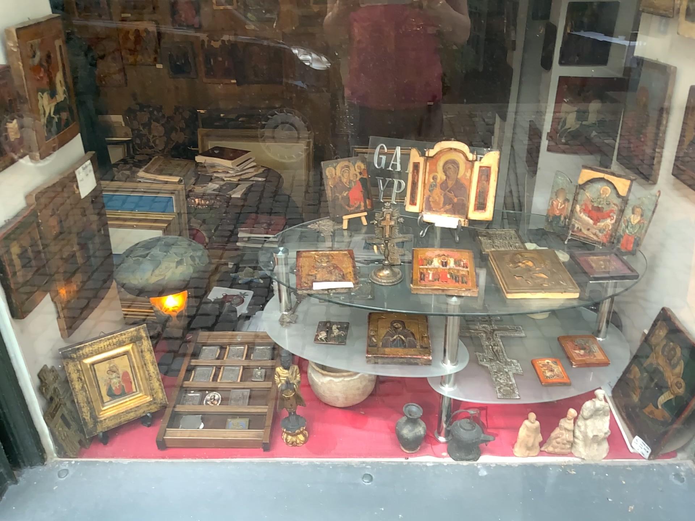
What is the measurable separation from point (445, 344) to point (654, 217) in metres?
0.59

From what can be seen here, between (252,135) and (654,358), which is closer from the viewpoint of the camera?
(252,135)

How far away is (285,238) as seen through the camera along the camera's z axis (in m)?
1.38

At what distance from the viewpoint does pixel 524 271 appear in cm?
121

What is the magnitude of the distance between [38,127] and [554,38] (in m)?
0.96

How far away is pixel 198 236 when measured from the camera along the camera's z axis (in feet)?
3.50

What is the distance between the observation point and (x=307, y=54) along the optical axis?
888 millimetres

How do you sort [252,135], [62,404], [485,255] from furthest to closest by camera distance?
[62,404] > [485,255] > [252,135]

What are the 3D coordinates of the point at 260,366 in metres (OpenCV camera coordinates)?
(-0.22, 0.29, 1.58)

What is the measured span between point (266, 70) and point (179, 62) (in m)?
0.14

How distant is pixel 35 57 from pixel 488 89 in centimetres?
93

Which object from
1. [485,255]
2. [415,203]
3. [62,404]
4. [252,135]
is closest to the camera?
[252,135]

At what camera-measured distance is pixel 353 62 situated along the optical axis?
35.2 inches

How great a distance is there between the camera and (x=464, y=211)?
3.48ft

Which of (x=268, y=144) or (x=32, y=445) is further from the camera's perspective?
(x=32, y=445)

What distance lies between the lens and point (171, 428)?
140 cm

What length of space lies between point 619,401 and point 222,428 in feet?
3.17

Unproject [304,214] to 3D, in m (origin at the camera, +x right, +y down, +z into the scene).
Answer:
(-0.07, -0.08, 1.02)

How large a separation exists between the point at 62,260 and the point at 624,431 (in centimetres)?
135

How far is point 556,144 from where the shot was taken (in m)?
0.97

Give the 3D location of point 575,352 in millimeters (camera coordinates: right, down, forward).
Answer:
(554, 218, 1369)

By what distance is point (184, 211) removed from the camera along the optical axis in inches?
40.7

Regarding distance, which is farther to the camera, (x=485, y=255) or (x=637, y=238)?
(x=637, y=238)
